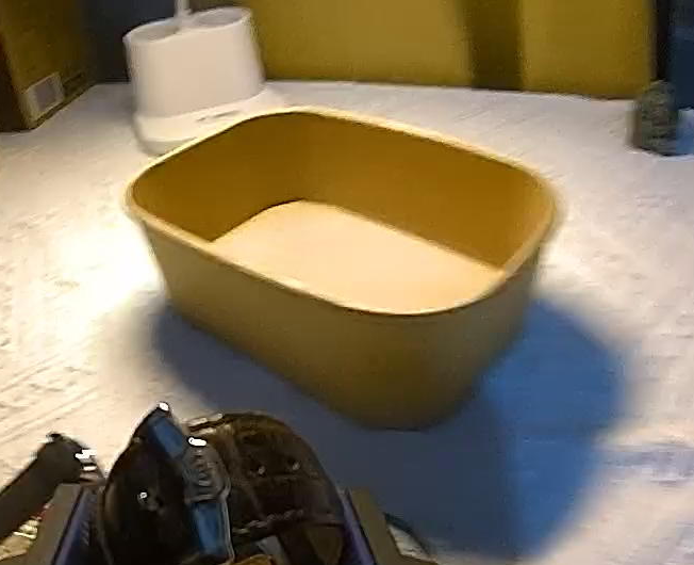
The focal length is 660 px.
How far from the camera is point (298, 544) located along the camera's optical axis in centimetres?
9.1

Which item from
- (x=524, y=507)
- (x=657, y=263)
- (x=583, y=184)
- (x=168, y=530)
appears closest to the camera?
(x=168, y=530)

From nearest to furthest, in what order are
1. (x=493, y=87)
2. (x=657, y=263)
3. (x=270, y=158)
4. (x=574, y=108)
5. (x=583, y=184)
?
(x=657, y=263) → (x=270, y=158) → (x=583, y=184) → (x=574, y=108) → (x=493, y=87)

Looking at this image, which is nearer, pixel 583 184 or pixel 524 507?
pixel 524 507

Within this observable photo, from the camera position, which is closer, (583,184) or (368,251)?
(368,251)

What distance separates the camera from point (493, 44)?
48.5 cm

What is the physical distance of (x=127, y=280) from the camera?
0.304 m

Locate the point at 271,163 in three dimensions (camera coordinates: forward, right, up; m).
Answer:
(0.325, -0.037, 0.060)

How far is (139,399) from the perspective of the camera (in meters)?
0.239

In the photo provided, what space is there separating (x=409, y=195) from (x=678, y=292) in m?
0.135

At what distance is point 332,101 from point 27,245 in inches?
9.84

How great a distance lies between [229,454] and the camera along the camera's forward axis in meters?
0.090

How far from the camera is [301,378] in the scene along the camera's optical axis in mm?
231

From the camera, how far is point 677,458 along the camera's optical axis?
201 millimetres

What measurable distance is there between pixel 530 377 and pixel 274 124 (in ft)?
0.565

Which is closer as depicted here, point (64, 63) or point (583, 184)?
point (583, 184)

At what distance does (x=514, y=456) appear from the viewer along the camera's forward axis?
210 mm

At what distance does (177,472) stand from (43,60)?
51.2cm

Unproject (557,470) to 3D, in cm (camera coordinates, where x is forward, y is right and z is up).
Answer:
(20.4, 7.2, -6.0)

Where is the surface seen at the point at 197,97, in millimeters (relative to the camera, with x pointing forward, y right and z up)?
(445, -103, 133)

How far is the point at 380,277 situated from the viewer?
28.6 centimetres

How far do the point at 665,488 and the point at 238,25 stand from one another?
390 mm

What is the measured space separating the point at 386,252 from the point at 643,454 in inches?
5.77
